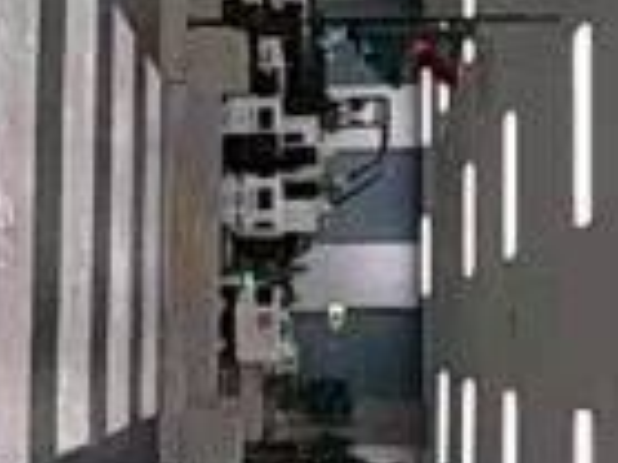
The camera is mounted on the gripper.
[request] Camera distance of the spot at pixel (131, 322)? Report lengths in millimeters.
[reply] 5405 mm
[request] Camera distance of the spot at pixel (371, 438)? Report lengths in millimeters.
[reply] 14214 mm
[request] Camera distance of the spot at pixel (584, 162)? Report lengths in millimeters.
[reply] 6579 mm
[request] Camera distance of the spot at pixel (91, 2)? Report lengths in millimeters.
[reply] 4475 mm
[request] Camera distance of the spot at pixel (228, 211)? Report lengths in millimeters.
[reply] 9417 mm
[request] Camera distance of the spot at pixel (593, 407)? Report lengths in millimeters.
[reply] 6249 mm
